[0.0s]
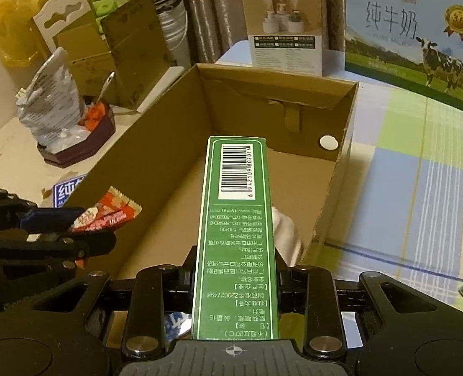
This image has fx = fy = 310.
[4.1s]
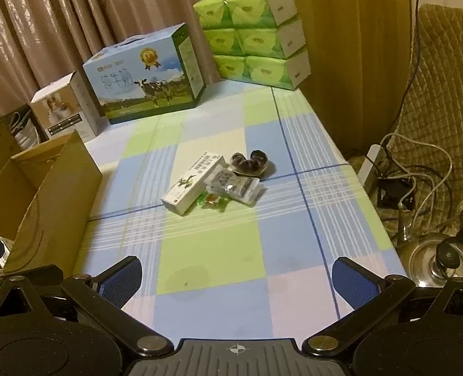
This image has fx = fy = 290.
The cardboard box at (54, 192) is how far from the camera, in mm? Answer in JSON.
{"estimate_mm": 424}
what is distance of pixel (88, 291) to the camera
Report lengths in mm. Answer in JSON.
{"estimate_mm": 76}
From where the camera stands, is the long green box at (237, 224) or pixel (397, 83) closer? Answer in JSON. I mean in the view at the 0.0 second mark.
{"estimate": "long green box at (237, 224)"}
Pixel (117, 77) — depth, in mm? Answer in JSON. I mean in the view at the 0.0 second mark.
{"estimate_mm": 1058}
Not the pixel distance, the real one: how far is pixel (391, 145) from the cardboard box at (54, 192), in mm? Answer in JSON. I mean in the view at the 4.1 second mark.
{"estimate_mm": 974}
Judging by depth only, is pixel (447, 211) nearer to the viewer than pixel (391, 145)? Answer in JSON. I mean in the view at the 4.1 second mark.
{"estimate": true}
